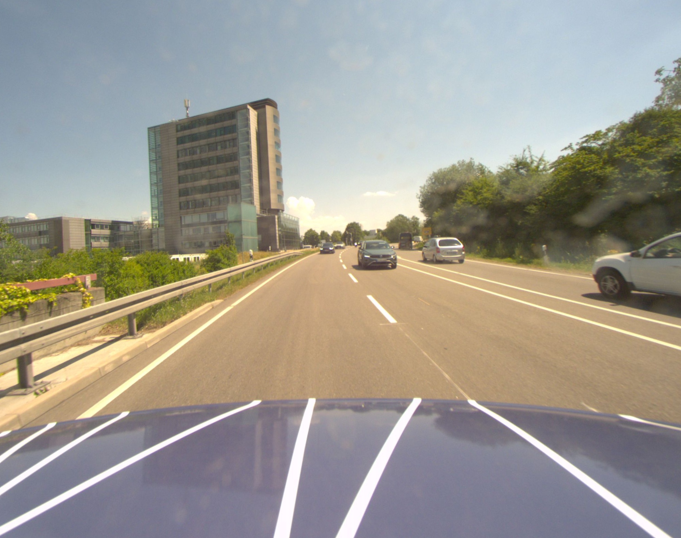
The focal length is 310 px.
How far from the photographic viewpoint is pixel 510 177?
27.6 m

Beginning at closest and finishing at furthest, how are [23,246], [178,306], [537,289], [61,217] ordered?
[178,306]
[537,289]
[23,246]
[61,217]

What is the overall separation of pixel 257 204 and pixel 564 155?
220ft

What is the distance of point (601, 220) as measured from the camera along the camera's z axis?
16912 mm

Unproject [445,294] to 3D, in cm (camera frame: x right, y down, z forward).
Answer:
(301, 73, 952)

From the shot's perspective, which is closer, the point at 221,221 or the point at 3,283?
the point at 3,283

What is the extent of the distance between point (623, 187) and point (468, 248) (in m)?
7.24

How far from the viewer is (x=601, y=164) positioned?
16.3 m

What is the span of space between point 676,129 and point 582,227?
20.0 feet

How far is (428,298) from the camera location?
9.05 metres

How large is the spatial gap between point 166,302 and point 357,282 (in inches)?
291

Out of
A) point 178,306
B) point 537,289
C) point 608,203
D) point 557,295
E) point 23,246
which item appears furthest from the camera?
point 608,203

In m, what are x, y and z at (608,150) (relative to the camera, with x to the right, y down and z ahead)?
(14.12, -6.33, 17.45)

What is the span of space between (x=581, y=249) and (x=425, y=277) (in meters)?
11.7

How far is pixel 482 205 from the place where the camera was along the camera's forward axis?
3004cm

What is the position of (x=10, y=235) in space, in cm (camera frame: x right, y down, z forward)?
(-1540, -151, 1305)

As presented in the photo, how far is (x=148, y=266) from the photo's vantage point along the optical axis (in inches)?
962

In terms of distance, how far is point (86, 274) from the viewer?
1662 cm

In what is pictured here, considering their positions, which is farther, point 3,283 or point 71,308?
point 3,283

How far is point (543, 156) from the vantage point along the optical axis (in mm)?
27076

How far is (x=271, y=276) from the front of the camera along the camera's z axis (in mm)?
15646

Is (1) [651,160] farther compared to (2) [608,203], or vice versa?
(2) [608,203]

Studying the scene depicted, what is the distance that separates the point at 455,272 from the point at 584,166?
902 centimetres
